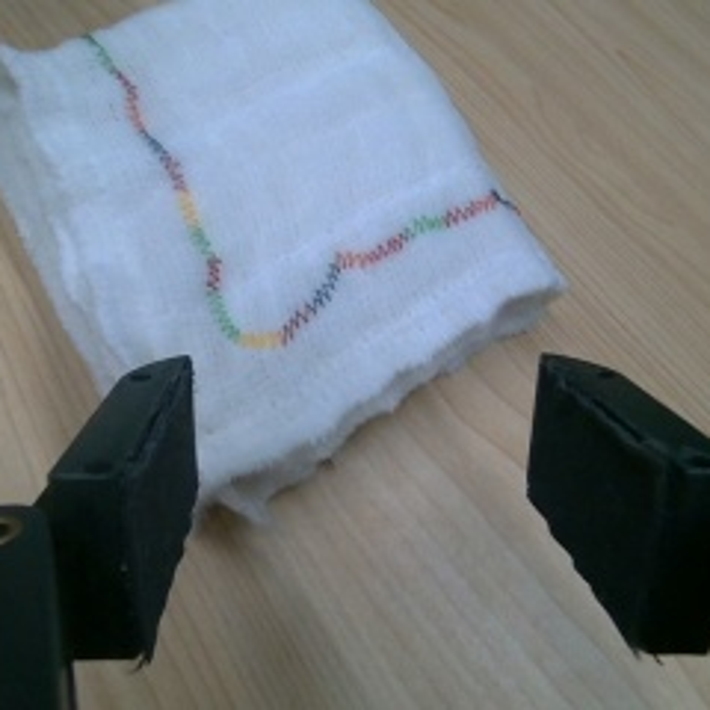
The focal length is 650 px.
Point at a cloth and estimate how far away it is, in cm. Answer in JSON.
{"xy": [273, 229], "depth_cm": 16.3}
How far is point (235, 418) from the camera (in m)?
0.14
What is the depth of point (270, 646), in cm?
13.9
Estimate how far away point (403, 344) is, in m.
0.16
